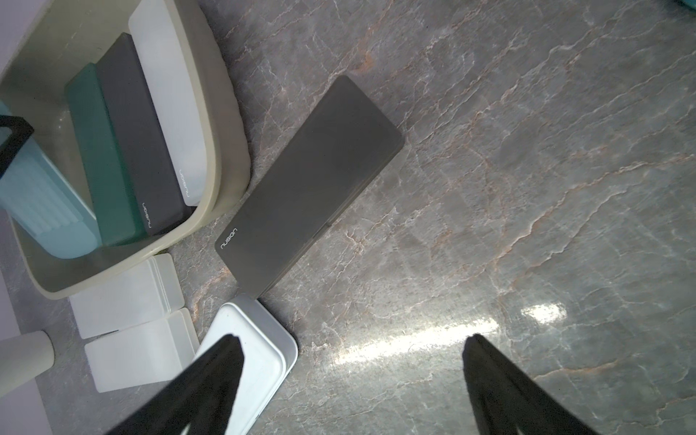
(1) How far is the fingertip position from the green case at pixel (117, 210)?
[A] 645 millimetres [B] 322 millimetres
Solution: [B] 322 millimetres
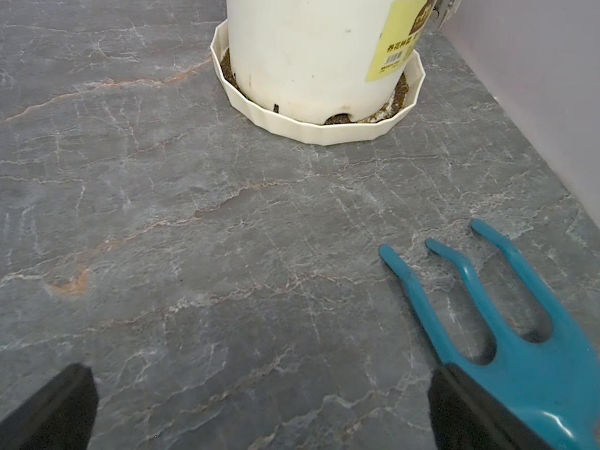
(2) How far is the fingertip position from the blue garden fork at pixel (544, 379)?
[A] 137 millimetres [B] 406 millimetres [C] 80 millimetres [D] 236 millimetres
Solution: [A] 137 millimetres
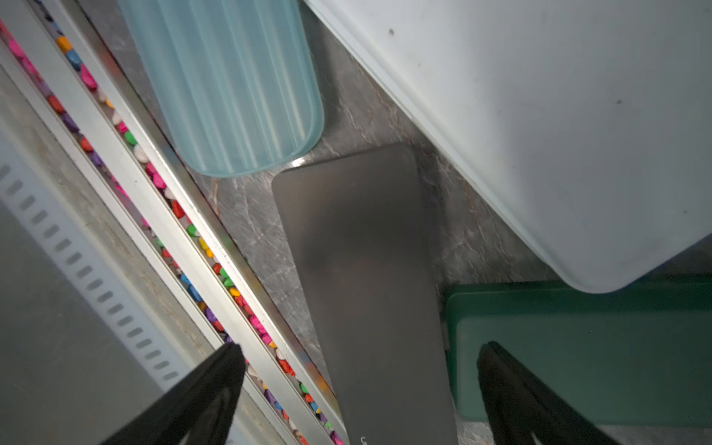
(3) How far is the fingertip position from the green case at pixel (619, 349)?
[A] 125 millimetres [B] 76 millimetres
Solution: [A] 125 millimetres
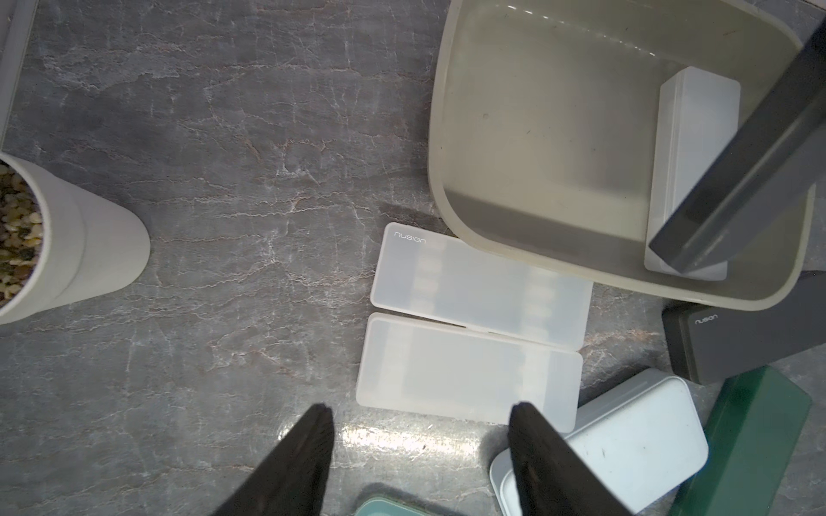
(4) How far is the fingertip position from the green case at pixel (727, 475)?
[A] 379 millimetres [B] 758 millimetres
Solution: [A] 379 millimetres
